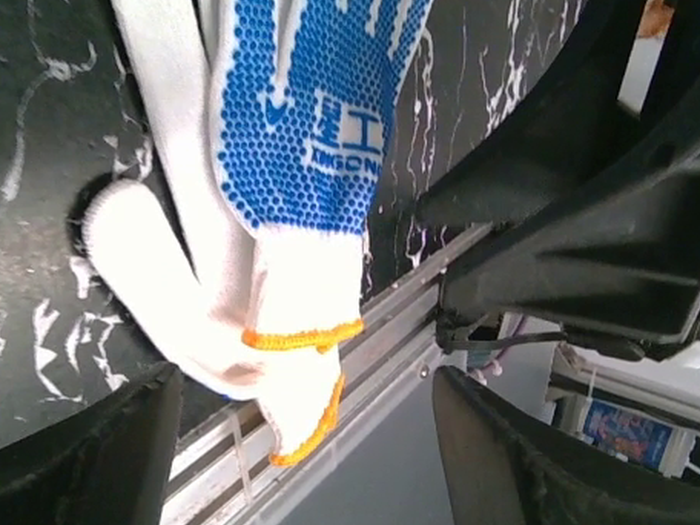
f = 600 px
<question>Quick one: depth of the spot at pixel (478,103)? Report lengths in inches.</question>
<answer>about 15.9 inches</answer>
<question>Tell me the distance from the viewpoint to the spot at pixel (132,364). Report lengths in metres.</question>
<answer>about 0.210 metres</answer>
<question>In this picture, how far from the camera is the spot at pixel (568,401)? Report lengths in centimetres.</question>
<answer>about 88.9 centimetres</answer>
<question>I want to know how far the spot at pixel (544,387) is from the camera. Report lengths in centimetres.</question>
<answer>about 78.5 centimetres</answer>
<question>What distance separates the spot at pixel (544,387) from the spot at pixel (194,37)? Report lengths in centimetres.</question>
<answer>about 70.3 centimetres</answer>
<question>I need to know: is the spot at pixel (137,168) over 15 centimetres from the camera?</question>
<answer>yes</answer>
